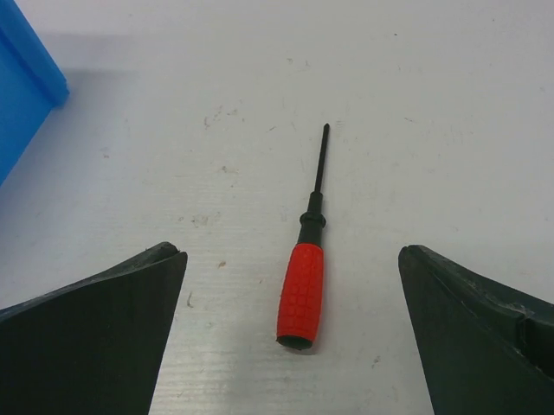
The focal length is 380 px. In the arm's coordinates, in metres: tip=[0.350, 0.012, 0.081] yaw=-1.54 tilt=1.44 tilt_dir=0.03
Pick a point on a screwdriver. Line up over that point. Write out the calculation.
Screwdriver: pixel (299, 306)
Going straight down, the gripper lands at: (296, 300)
Error right in the image ≈ 0.002 m
Error up in the image ≈ -0.004 m
Image right, in the arm's axes = (cos(yaw), sin(yaw)) = (cos(-1.54), sin(-1.54)) = (0.031, -1.000)
Image up, in the arm's axes = (-sin(yaw), cos(yaw)) = (1.000, 0.031)
Move = error right × image right + error up × image up = 0.002 × (0.031, -1.000) + (-0.004) × (1.000, 0.031) = (-0.004, -0.002) m
Goal = tip + move = (0.350, 0.012) + (-0.004, -0.002) = (0.346, 0.010) m
Length of the move = √((-0.004)² + (-0.002)²) = 0.004 m
Lined up before moving (within 0.02 m)? 0.004 < 0.02, so yes
